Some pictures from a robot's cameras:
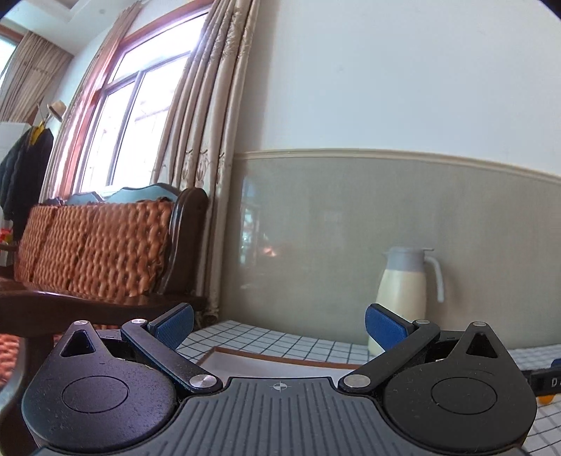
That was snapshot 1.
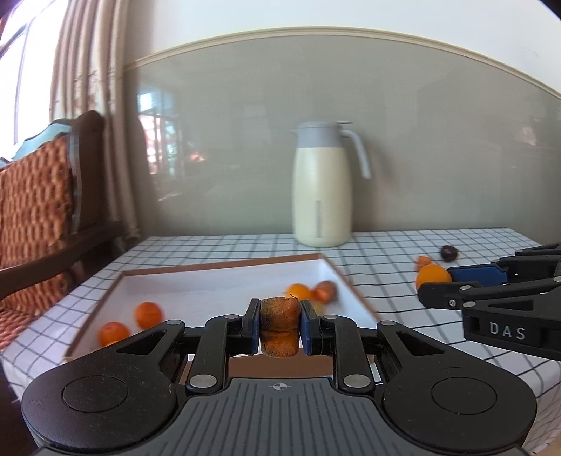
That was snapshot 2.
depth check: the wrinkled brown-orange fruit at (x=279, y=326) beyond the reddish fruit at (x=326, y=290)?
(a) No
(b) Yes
a
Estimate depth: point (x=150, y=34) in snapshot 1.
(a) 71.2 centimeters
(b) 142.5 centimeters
b
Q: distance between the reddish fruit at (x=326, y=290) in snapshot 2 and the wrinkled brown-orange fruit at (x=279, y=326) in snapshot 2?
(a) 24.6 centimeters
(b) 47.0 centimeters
a
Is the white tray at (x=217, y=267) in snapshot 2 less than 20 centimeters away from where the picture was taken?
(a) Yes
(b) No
b
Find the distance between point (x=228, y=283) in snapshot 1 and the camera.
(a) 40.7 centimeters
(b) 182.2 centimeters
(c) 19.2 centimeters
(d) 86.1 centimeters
d
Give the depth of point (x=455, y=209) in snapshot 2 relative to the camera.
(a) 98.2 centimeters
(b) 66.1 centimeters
b
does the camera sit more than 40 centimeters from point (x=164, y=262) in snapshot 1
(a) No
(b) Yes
b
